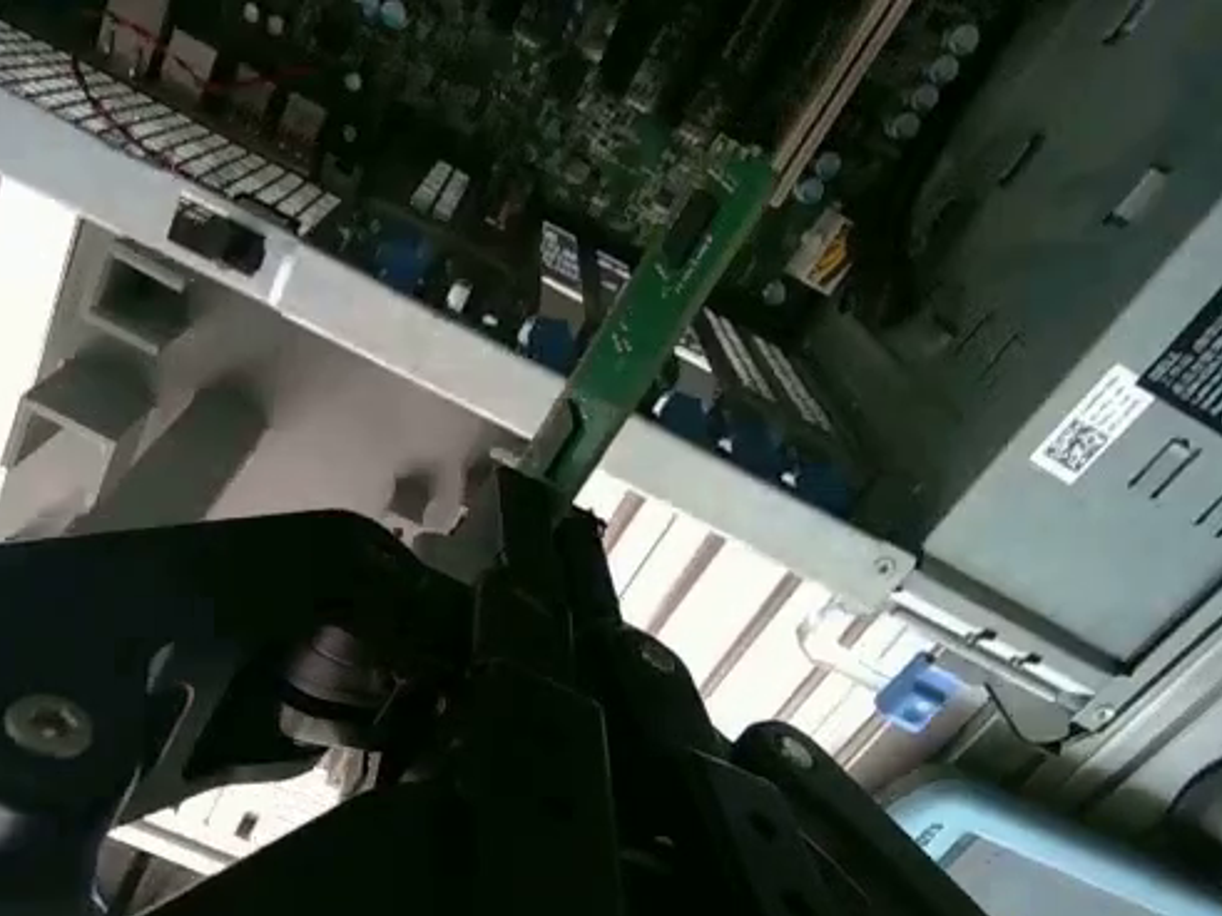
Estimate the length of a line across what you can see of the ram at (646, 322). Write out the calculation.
Actual span ≈ 6.2 cm
Endpoints: (544, 480), (758, 150)
Apparent span = √((758 - 544)² + (480 - 150)²) = 393 px
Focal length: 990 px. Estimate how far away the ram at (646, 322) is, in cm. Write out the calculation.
Depth = focal length × actual span / apparent span = 990 × 6.2 / 393 = 15.6 cm
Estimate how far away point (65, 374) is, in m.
0.38
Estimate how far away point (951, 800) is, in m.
0.44
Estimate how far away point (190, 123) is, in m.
0.29
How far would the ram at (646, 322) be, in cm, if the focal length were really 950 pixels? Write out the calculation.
Depth = focal length × actual span / apparent span = 950 × 6.2 / 393 = 15.0 cm
